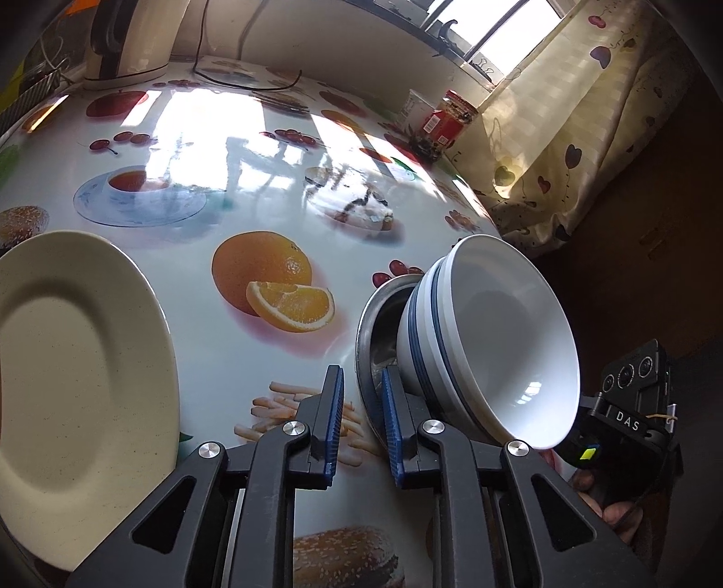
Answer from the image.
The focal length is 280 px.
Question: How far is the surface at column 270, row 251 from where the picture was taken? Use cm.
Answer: 17.2 cm.

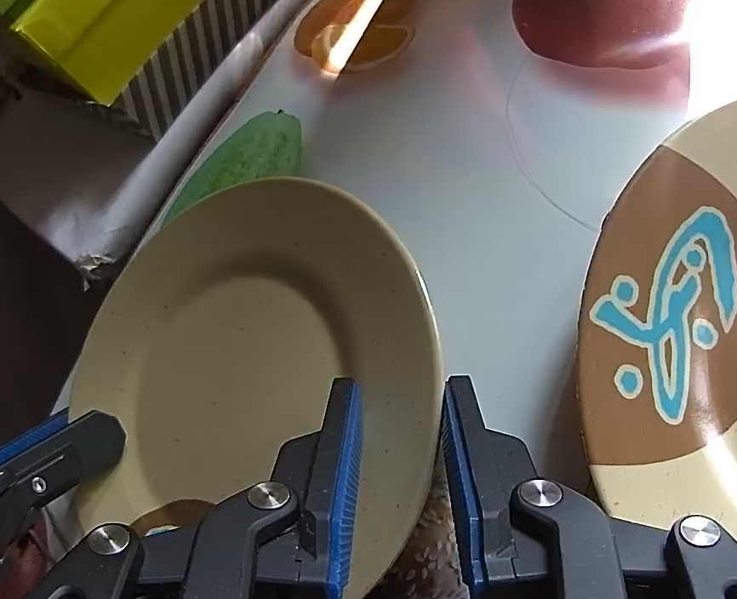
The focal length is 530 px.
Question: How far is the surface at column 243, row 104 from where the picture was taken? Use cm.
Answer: 23.5 cm.

